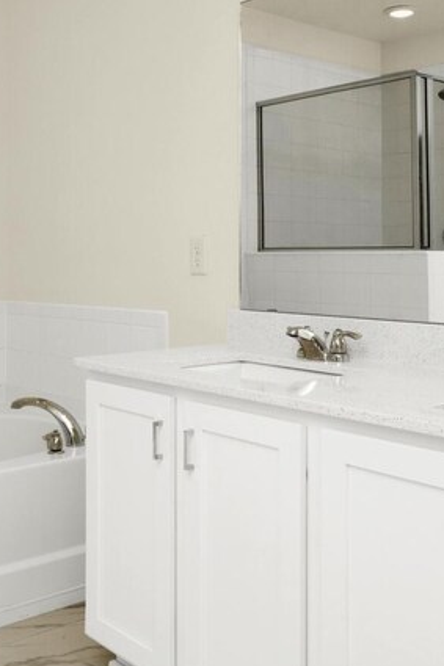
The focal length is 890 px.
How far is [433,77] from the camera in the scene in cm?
209

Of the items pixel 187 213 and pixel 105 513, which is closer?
pixel 105 513

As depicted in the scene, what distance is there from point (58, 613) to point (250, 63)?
5.84 feet

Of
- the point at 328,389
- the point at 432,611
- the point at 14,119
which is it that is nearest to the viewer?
the point at 432,611

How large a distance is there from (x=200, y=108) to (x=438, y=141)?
0.95m

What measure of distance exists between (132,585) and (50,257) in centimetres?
172

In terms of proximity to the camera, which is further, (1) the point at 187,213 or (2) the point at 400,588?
(1) the point at 187,213

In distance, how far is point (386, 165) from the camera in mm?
2217

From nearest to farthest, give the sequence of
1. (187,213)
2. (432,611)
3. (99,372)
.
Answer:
(432,611)
(99,372)
(187,213)

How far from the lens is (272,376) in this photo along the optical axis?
2.24m

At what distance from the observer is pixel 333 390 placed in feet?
5.95

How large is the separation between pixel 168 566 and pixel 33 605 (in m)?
0.93

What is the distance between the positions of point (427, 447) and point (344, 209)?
3.22ft

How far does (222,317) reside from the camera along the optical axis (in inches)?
109

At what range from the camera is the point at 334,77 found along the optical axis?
7.64 feet

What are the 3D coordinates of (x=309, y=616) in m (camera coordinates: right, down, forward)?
(0.16, 0.52, 1.74)

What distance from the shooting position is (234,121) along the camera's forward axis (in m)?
2.66

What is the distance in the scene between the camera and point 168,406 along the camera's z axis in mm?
2074

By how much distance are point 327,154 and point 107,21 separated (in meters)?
1.27

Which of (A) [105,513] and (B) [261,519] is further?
(A) [105,513]

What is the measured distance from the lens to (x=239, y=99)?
2.62m

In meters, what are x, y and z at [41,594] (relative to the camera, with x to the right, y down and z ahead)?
(-0.55, 0.79, 2.87)

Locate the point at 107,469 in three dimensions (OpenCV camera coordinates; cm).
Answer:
(-29, 33, 229)
